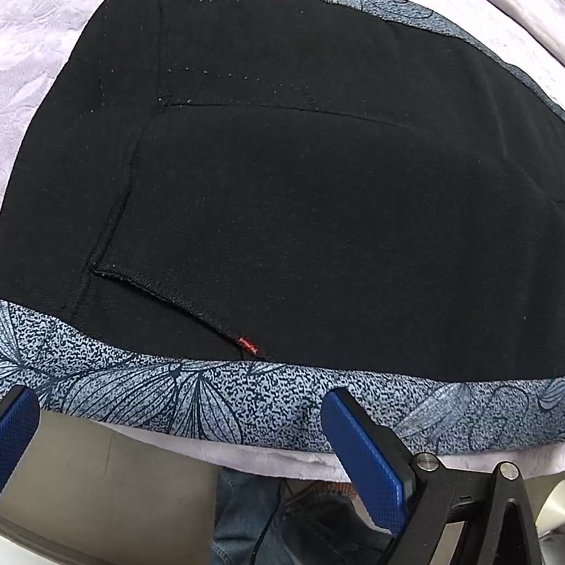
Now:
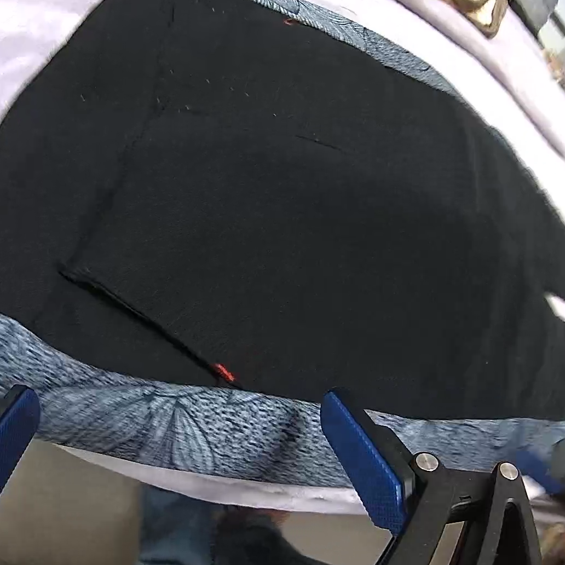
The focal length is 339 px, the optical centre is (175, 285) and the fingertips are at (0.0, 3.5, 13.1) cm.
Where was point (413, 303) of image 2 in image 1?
[437, 261]
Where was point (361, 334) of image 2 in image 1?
[382, 297]
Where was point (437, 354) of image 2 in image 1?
[468, 312]
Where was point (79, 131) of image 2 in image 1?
[89, 141]
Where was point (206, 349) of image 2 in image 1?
[228, 324]
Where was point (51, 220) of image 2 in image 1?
[75, 225]
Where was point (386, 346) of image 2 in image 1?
[409, 308]
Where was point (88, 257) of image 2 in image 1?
[113, 253]
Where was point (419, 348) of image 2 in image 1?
[447, 307]
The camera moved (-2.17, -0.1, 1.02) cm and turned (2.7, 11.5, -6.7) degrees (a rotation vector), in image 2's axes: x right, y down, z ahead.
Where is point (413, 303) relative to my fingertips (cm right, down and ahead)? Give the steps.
Match in image 1: (437, 261)
Lens distortion: too large to triangulate
Estimated depth ≈ 14.4 cm
Right of the camera ≈ 12.3 cm
Down from the camera ≈ 0.9 cm
From the fingertips = (right, down, depth) - fingertips = (12.3, 0.9, 14.4) - (0.0, 3.5, 13.1) = (12.3, -2.6, 1.3) cm
Between the fingers? no
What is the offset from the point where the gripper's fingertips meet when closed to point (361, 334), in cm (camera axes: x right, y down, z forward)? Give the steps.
Match in image 1: (382, 297)
Lens distortion: significant, but it mostly cancels in the depth
With the camera's turn undone = (382, 297) rotated by (-2.7, -11.5, 6.7) degrees = (295, 329)
Disparity in x = 295 - 361 = -66 px
Pixels from centre = 295 - 175 = 120 px
Depth = (focal length * move right - pixels from centre * move ahead) / disparity = (339 * (-2.17) - 120 * 1.02) / (-66) = (-735.63 - 122.4) / (-66) = -858.03 / (-66) = 13.0 cm
Right of the camera ≈ 8.0 cm
Down from the camera ≈ 2.1 cm
From the fingertips = (right, down, depth) - fingertips = (8.0, 2.1, 13.0) - (0.0, 3.5, 13.1) = (8.0, -1.4, -0.1) cm
Between the fingers? no
